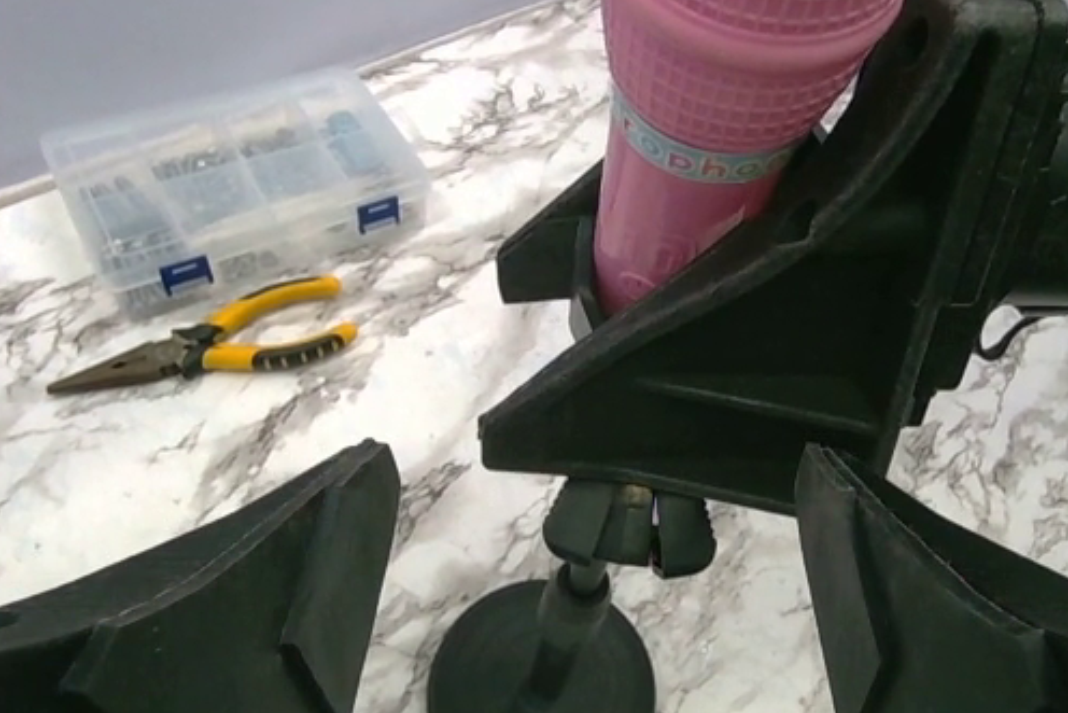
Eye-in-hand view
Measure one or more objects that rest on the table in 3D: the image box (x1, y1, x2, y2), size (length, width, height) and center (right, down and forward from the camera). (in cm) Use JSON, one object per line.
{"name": "clear plastic organizer box", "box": [43, 71, 431, 317], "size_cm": [19.6, 14.3, 4.5], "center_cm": [-18.2, -10.7, 56.6]}

